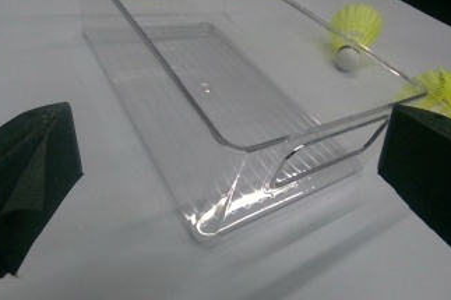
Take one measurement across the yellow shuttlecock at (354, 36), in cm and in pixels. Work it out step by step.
Actual span ≈ 5.3 cm
Opposite edges: (332, 20), (367, 45)
Apparent span = √((367 − 332)² + (45 − 20)²) = 43 px
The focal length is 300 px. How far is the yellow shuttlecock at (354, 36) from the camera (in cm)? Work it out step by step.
Depth = focal length × actual span / apparent span = 300 × 5.3 / 43 = 37.0 cm
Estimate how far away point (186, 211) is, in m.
0.18
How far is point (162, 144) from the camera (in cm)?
21.4
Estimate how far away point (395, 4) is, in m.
0.66
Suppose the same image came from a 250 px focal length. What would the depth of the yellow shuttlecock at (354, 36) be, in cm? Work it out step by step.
Depth = focal length × actual span / apparent span = 250 × 5.3 / 43 = 30.8 cm
